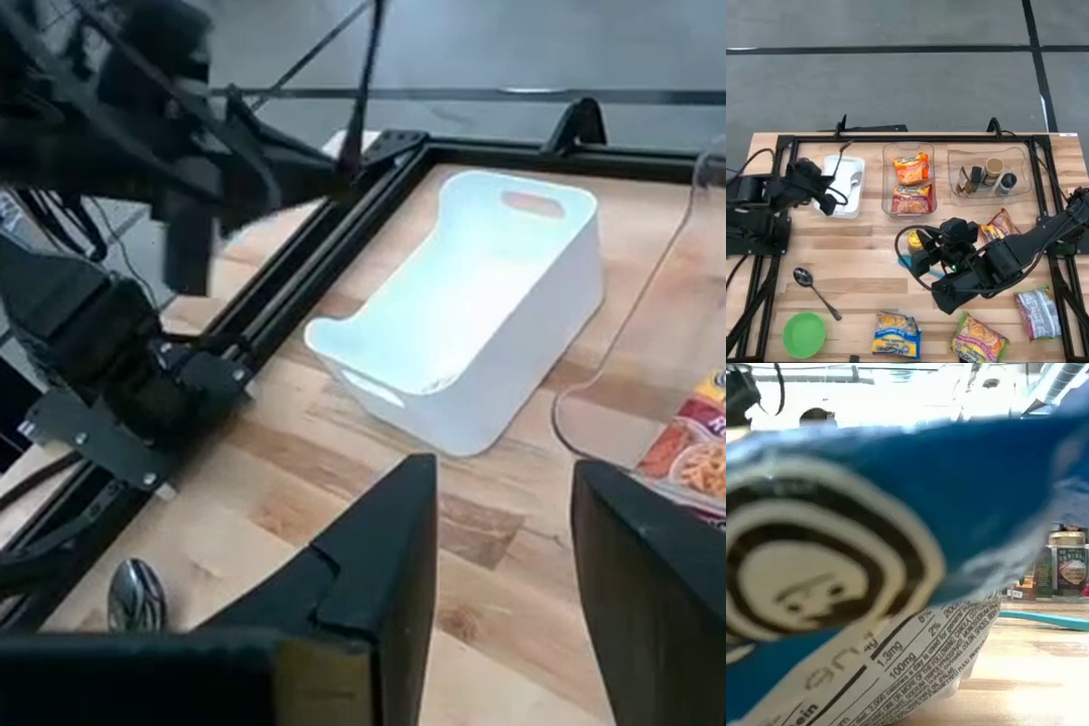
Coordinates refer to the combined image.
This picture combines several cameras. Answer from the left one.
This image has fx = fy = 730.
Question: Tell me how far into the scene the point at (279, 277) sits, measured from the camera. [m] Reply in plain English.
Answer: Around 0.709 metres.

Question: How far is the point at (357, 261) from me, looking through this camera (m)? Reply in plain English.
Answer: Approximately 0.694 metres.

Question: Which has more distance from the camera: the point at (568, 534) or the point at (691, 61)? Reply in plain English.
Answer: Farther: the point at (691, 61)

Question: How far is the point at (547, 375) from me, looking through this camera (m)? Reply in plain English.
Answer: The depth is 0.508 metres.

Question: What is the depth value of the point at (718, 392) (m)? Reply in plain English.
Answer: Roughly 0.390 metres.

